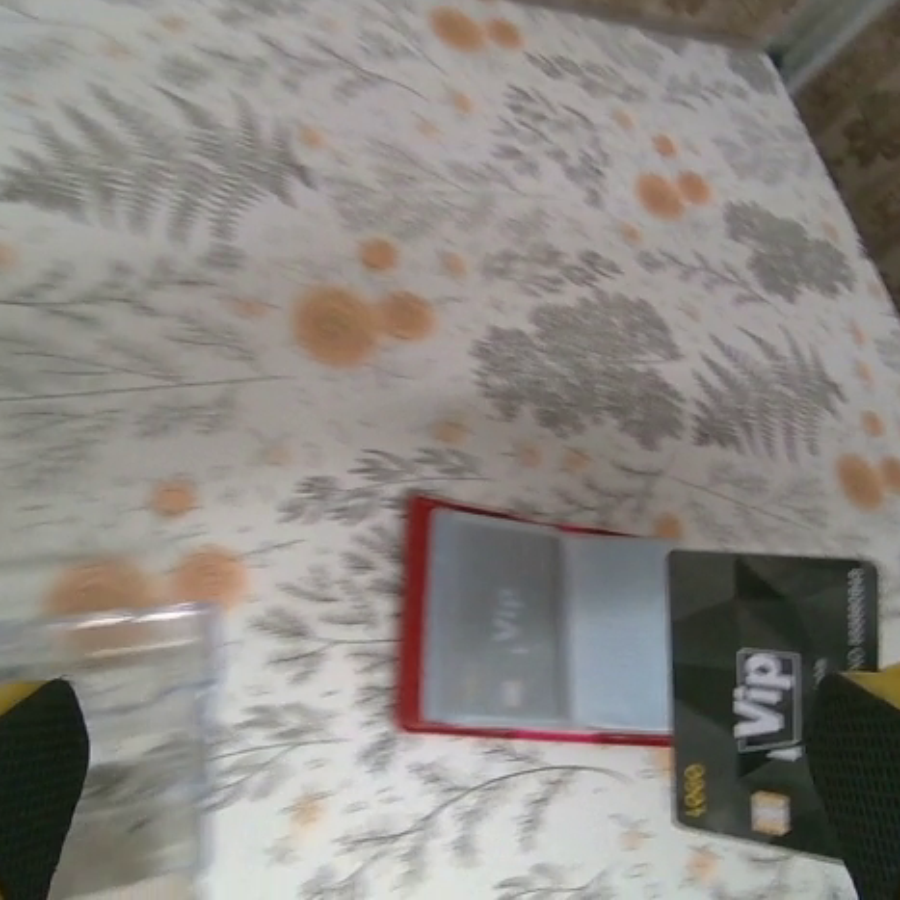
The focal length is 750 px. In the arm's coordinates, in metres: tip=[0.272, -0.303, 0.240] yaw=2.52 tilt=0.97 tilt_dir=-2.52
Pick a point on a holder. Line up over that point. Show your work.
Holder: pixel (530, 621)
Going straight down, the gripper lands at: (188, 770)
Gap right in the image: about 0.144 m
Gap up in the image: about 0.064 m
Image right, in the arm's axes = (cos(yaw), sin(yaw)) = (cos(2.52), sin(2.52)) = (-0.813, 0.582)
Image up, in the arm's axes = (-sin(yaw), cos(yaw)) = (-0.582, -0.813)
Move = gap right * image right + gap up * image up = 0.144 * (-0.813, 0.582) + 0.064 * (-0.582, -0.813) = (-0.154, 0.032) m
Target = tip + move = (0.272, -0.303) + (-0.154, 0.032) = (0.118, -0.271) m
Distance to move = sqrt((-0.154)^2 + 0.032^2) = 0.157 m
Lined up already (within 0.02 m)? 0.157 >= 0.02, so no
